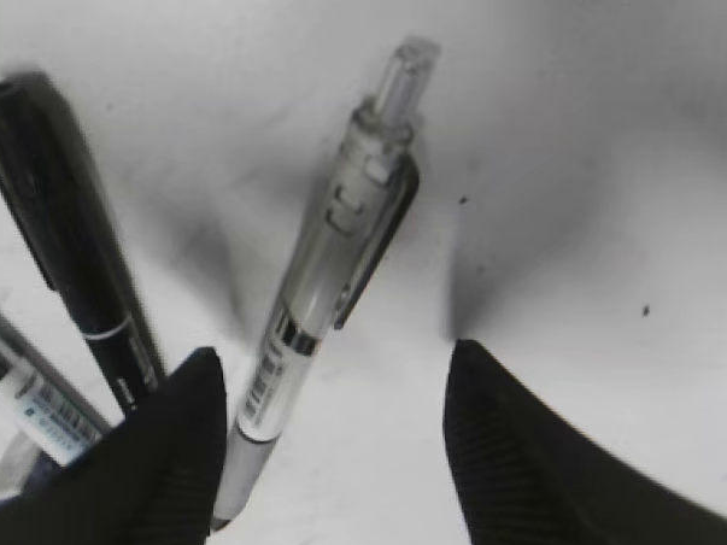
> Reply with right or left: which side of the grey pen at x=317, y=289 is the black pen at x=70, y=241 on in the image?
left
> In the photo, which way is away from the grey pen at x=317, y=289 for the gripper, vertically speaking?
down
